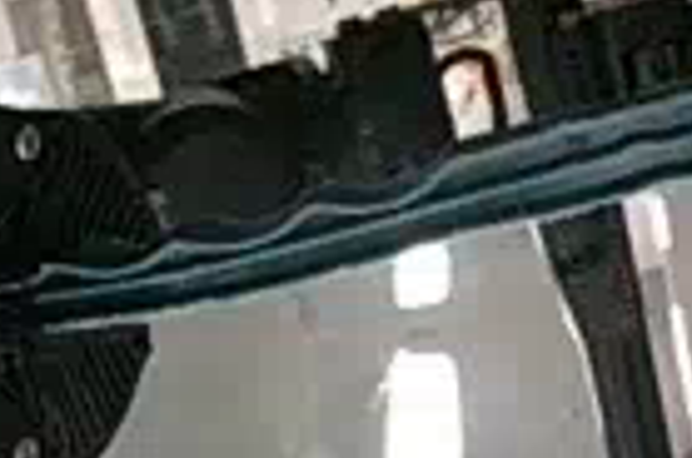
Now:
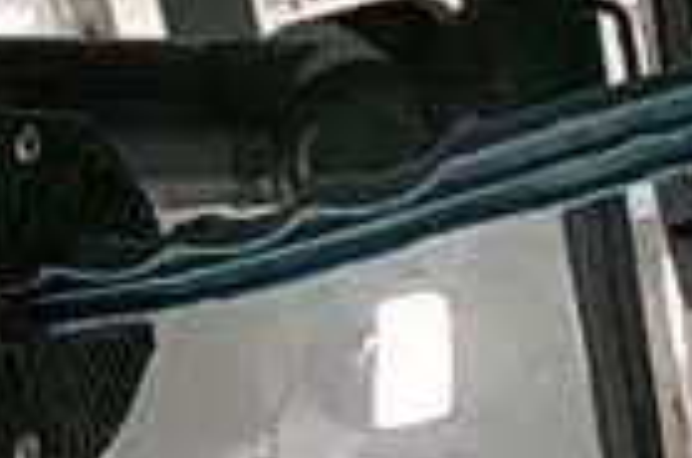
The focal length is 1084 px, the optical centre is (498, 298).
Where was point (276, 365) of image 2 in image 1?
[290, 425]
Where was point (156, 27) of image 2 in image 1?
[153, 93]
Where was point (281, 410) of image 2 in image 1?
out of view
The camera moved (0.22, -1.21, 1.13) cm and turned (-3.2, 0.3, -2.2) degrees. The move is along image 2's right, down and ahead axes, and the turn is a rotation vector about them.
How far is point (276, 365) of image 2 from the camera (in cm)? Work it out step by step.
Match in image 1: (290, 425)
Lens distortion: small
With the camera's turn undone = (290, 425) rotated by (3.2, -0.3, 2.2) degrees = (282, 356)
Parallax in y = 356 − 365 = -9 px, too small to triangulate
Estimated depth ≈ 69.8 cm
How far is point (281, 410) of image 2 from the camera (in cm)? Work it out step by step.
Match in image 1: out of view, so can't triangulate
Estimated depth ≈ 70.8 cm
